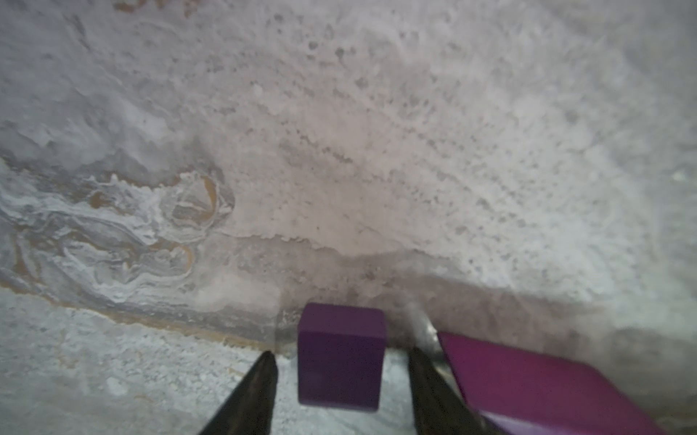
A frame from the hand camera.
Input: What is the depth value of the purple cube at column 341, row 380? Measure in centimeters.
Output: 8.2 centimetres.
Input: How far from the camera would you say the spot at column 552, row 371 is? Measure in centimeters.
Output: 8.1 centimetres.
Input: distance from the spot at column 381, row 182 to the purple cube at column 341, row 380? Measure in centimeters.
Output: 6.3 centimetres.
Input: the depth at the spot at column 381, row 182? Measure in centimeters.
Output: 7.8 centimetres.
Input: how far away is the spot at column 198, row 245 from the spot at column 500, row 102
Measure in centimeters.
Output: 10.8 centimetres.
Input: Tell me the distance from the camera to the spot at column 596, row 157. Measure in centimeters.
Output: 7.1 centimetres.
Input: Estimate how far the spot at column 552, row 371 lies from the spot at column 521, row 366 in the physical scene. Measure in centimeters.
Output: 1.0 centimetres.
